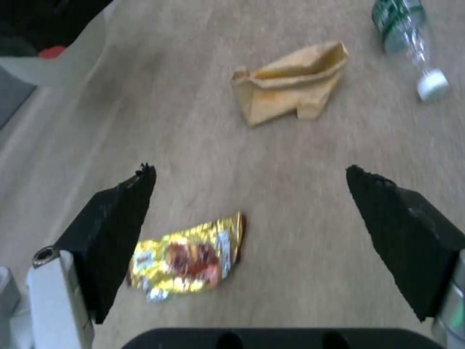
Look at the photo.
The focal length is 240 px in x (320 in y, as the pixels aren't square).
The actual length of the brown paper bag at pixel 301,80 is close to 6.7 inches.
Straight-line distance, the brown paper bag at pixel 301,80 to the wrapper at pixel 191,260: 10.9 inches.
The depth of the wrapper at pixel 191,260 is 14.3 inches.
